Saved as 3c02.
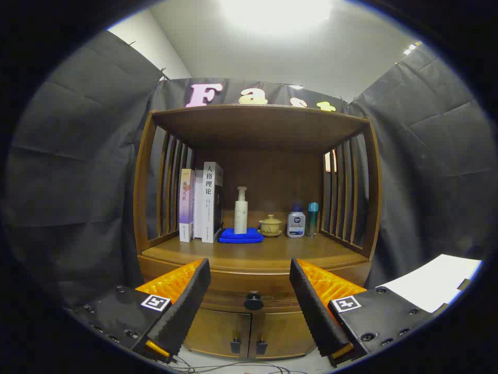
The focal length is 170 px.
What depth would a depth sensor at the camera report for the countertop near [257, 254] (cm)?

38.1 cm

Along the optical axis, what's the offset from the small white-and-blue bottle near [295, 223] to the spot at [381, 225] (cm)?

25.7 cm

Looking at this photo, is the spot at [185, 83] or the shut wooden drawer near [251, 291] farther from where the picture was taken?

The spot at [185, 83]

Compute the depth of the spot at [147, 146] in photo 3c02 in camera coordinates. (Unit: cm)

34.6 cm

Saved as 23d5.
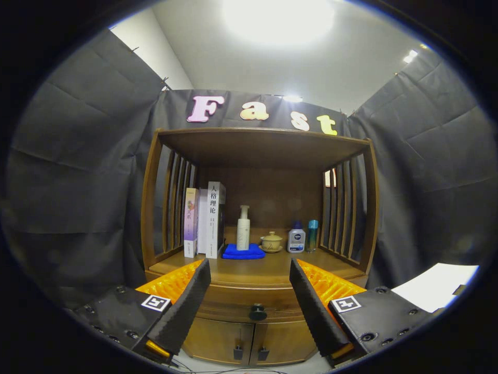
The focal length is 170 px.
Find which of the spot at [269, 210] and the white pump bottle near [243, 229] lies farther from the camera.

The spot at [269, 210]

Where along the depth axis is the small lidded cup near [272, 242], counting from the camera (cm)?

55.6 cm

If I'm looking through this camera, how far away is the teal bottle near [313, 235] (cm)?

56.1 cm

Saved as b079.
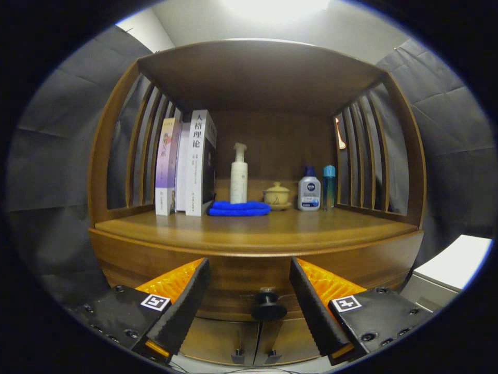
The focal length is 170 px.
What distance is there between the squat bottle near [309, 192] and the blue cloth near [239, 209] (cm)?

20.0 cm

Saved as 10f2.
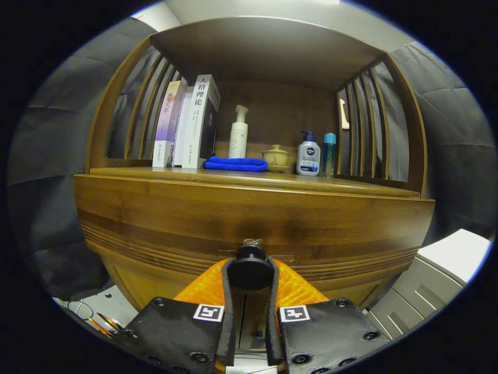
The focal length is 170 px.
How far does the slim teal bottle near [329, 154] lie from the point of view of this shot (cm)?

42.3 cm

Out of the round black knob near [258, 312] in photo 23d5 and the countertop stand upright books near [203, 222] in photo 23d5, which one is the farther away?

The countertop stand upright books

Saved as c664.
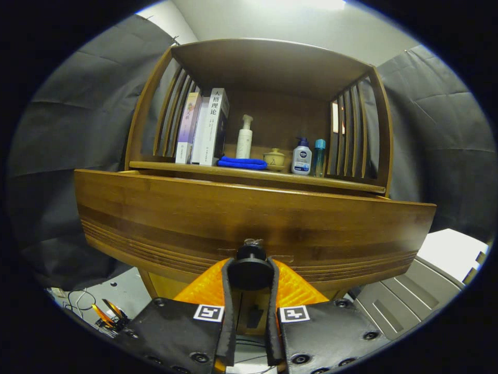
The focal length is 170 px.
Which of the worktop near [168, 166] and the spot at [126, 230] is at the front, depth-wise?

The spot at [126, 230]

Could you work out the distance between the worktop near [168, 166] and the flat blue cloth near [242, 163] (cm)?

21.8 cm

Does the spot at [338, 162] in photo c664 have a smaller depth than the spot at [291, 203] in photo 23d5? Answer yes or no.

Yes

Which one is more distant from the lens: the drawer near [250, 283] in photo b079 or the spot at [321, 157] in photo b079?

The spot at [321, 157] in photo b079

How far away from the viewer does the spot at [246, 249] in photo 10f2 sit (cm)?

15.2 cm

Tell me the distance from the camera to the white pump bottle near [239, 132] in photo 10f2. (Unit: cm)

40.4 cm

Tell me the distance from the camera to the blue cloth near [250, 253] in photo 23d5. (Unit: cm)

48.6 cm

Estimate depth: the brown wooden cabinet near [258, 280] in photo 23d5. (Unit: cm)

31.9 cm

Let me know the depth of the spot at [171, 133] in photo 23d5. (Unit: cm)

37.5 cm

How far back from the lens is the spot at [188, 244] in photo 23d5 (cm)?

45.6 cm

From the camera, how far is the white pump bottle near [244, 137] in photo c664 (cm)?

50.5 cm

